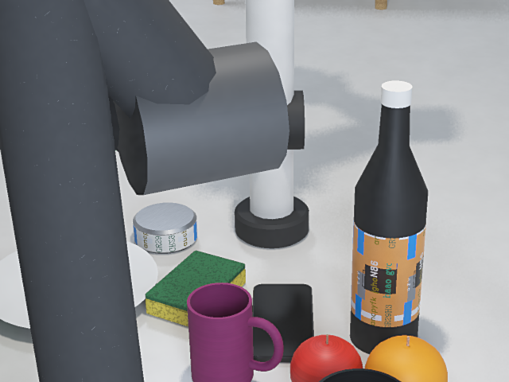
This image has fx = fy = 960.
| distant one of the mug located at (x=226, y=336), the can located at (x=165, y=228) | The can. |
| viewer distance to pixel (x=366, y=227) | 989 millimetres. |
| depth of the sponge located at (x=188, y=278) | 1145 millimetres. |
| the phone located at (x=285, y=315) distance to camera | 1109 millimetres. |
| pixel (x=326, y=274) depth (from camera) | 1200 millimetres. |
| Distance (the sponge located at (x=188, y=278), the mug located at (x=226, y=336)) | 190 millimetres. |
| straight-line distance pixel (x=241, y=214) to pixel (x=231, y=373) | 323 millimetres. |
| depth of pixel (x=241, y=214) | 1271 millimetres. |
